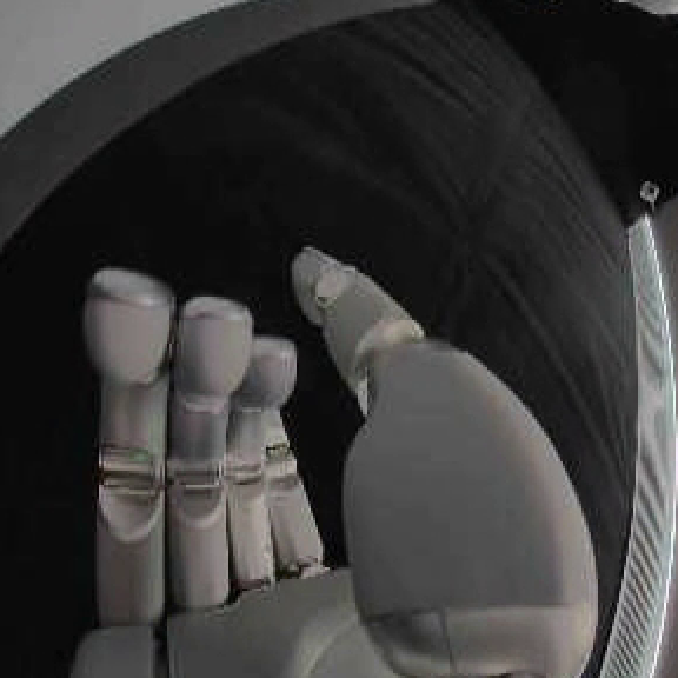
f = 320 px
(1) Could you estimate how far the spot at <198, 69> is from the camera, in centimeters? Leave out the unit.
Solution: 23.7
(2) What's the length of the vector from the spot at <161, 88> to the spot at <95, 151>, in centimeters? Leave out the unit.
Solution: 6.9
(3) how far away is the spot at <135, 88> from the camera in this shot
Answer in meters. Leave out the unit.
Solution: 0.189
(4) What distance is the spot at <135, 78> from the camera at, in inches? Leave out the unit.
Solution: 7.2
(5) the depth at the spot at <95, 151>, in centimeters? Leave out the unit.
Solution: 19.2
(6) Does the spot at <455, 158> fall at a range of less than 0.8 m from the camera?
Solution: no
